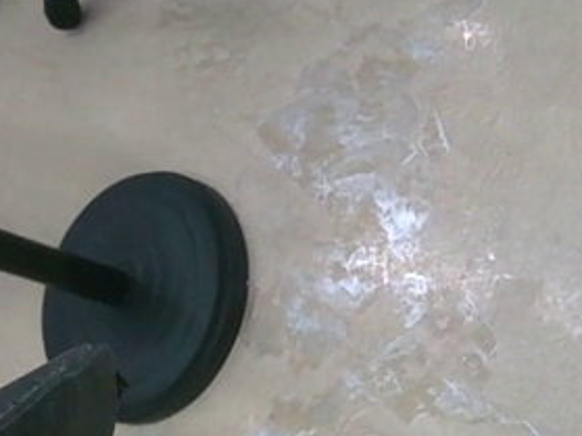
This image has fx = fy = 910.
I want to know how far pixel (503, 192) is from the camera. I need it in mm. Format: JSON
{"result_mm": 327}
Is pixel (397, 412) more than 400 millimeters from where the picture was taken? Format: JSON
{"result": false}
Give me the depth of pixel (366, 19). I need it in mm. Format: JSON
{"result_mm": 390}
